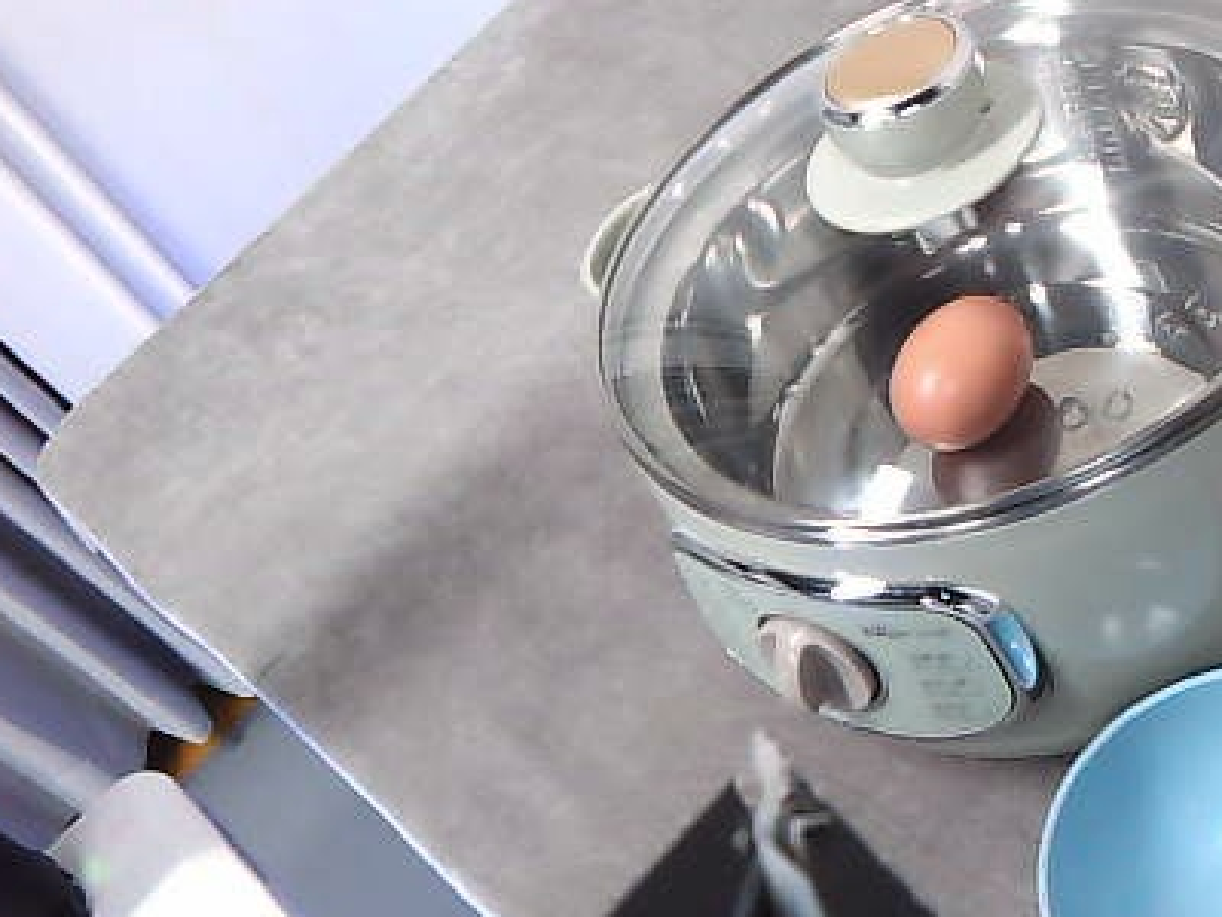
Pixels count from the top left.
1. Determine the physical width of the brown egg seen at <960, 380>.
(A) 43 millimeters (B) 17 millimeters (C) 27 millimeters
A
